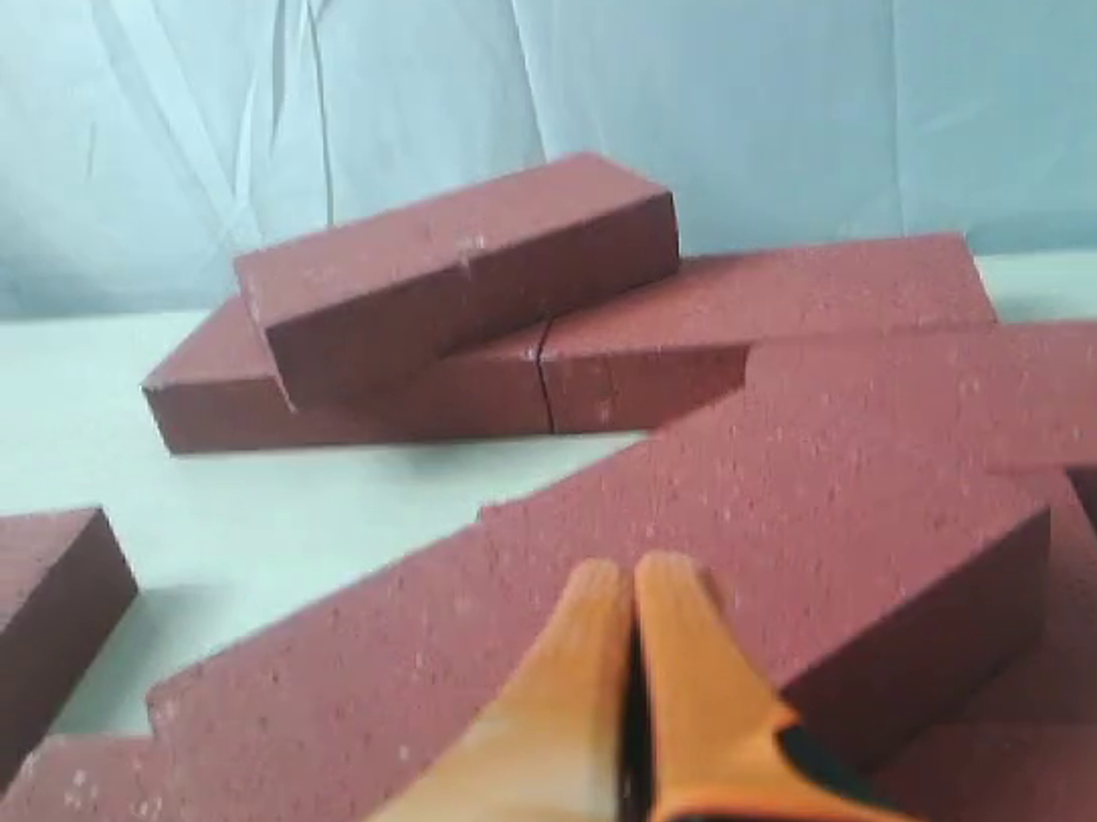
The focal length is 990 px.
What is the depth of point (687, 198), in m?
0.692
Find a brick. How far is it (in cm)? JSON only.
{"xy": [356, 303], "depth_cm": 50.8}
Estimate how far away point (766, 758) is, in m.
0.076
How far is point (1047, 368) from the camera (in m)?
0.452
